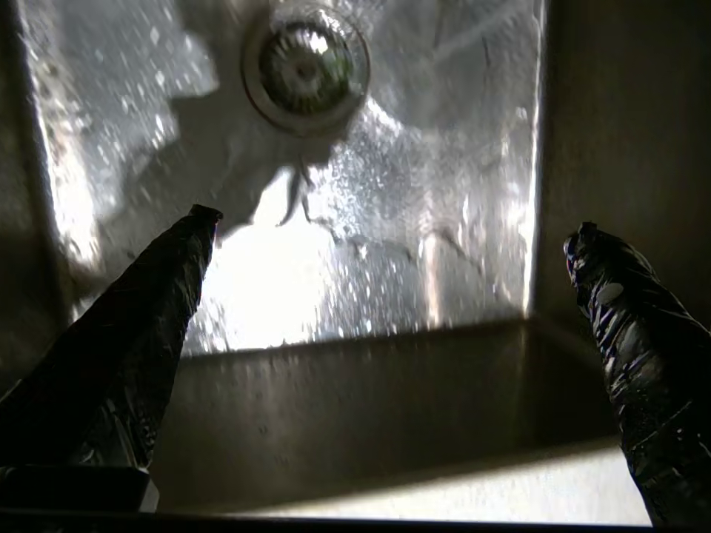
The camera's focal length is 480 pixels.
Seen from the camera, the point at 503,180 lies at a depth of 0.512 m.
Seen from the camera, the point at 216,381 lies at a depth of 0.439 m.
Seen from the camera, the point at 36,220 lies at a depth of 0.410 m.
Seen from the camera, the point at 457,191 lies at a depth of 0.506 m.
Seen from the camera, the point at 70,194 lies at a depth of 0.432 m.
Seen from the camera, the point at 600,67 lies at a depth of 0.401 m.
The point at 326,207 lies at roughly 0.485 m from the camera.
